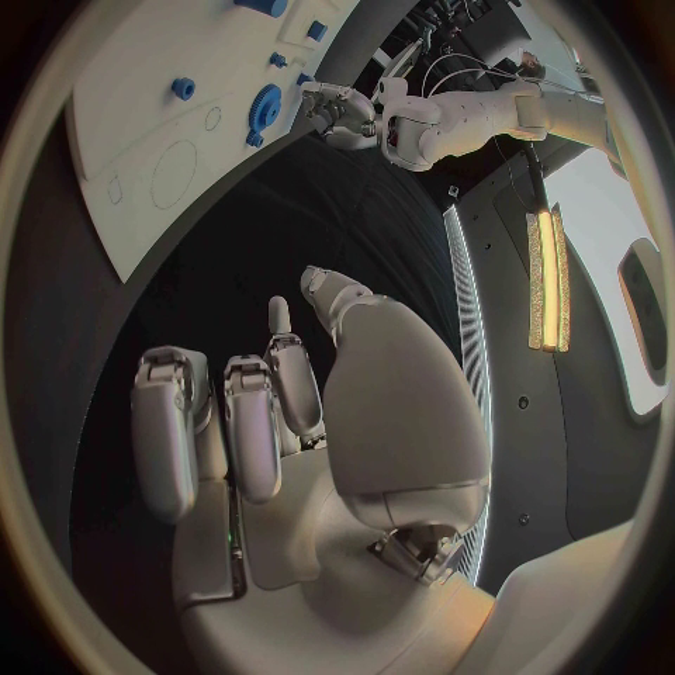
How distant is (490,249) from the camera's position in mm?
1644

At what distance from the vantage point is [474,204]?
2079 millimetres

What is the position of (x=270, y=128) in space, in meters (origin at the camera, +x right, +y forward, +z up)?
(-0.110, 0.252, 0.299)

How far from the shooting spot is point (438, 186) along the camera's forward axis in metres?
2.360

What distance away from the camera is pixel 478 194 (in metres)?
2.042

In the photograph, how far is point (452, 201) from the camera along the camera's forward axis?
2.497m

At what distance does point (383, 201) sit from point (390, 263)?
20.00 inches

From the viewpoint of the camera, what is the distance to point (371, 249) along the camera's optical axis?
113.9 cm

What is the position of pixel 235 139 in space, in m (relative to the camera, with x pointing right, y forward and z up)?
(-0.133, 0.189, 0.219)

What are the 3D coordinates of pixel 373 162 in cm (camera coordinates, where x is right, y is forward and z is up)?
(38.7, 146.8, 130.4)

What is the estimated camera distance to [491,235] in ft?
5.485

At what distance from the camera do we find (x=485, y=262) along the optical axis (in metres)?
1.659

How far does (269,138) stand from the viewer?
0.273m
